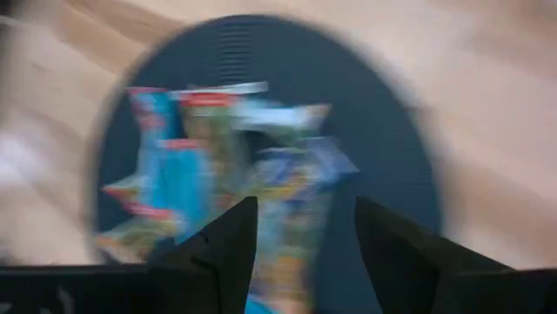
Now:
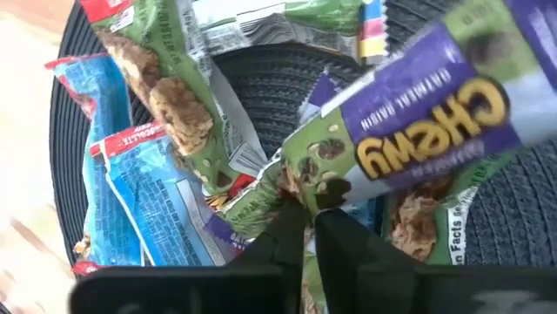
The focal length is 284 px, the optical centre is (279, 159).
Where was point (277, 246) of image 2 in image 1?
on the gripper
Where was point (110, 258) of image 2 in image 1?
[152, 192]
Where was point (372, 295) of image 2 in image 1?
on the gripper
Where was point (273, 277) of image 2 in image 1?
on the gripper
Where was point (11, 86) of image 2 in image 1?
[80, 88]
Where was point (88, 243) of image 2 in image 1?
[141, 183]
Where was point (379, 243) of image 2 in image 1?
on the gripper
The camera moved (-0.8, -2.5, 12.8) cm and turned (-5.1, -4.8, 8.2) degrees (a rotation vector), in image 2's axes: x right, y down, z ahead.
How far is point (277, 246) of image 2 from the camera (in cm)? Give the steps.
In image 1: it moves with the camera, so can't triangulate
Estimated depth ≈ 6.7 cm
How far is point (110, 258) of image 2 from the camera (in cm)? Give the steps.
In image 1: (152, 192)
Lens distortion: small
Without the rotation = (152, 192) rotated by (5.1, 4.8, -8.2) degrees = (184, 181)
Shift in y = 181 - 258 = -77 px
Pixels from centre = 181 - 159 = 22 px
Depth = (focal length × move down - pixels from centre × move ahead) / shift = (284 × (-2.5) - 22 × 12.8) / (-77) = (-710 - 281.6) / (-77) = -991.6 / (-77) = 12.9 cm
